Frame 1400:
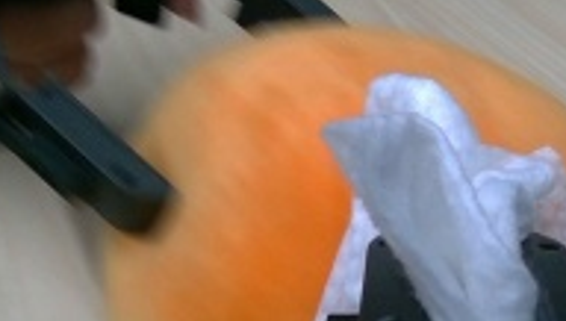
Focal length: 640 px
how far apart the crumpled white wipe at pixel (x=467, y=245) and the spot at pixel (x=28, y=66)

7.2 inches

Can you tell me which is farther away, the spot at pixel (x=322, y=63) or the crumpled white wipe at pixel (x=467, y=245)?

the spot at pixel (x=322, y=63)

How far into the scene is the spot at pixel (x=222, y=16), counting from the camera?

13.9 inches

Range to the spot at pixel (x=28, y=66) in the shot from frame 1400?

8.9 inches

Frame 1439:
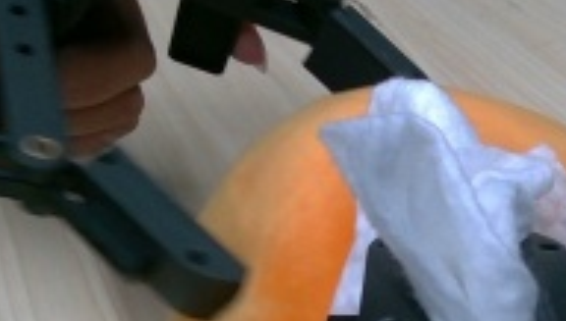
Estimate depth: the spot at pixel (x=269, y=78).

12.9 inches

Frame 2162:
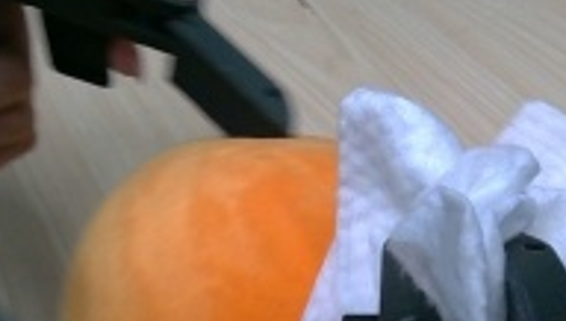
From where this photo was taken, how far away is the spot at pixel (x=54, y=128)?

13.0 inches

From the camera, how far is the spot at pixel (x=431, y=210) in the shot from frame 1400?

3.3 inches

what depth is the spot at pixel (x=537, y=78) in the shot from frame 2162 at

13.6 inches

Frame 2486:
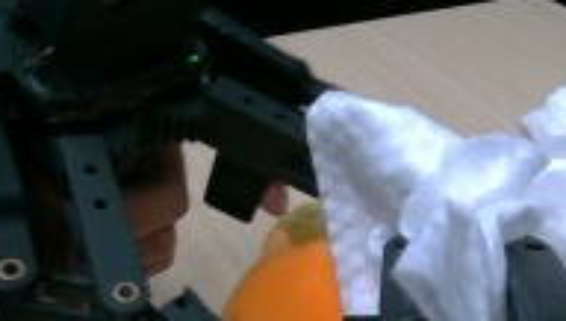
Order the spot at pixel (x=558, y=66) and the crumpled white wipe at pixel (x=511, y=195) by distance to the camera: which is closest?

the crumpled white wipe at pixel (x=511, y=195)

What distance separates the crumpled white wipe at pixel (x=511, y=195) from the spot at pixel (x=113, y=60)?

4.7 inches

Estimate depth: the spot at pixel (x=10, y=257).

5.7 inches

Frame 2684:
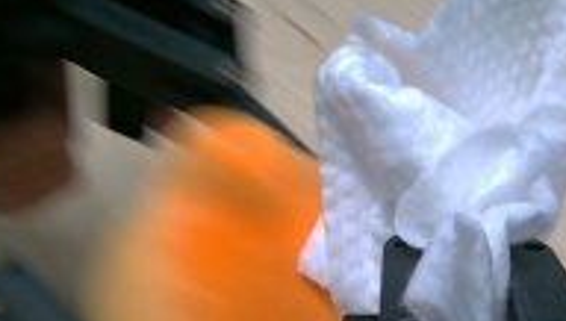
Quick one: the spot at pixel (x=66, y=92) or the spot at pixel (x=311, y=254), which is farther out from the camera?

the spot at pixel (x=66, y=92)

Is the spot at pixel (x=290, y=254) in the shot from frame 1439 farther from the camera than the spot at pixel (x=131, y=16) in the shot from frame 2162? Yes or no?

no

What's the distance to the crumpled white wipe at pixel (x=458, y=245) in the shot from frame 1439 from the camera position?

3.1 inches

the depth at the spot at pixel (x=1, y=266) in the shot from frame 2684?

5.3 inches

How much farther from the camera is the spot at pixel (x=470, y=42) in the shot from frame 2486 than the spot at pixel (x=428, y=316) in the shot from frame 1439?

19.8 inches

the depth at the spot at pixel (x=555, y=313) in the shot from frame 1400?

2.8 inches

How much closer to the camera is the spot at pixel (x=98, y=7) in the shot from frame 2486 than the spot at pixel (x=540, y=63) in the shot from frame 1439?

6.6 inches

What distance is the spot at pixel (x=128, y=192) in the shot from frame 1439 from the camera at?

5.3 inches

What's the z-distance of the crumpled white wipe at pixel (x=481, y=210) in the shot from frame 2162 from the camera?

3.2 inches

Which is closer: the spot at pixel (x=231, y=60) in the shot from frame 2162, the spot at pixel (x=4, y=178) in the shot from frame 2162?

the spot at pixel (x=231, y=60) in the shot from frame 2162

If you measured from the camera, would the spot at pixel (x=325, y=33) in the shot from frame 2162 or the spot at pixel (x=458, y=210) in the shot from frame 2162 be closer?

the spot at pixel (x=458, y=210) in the shot from frame 2162

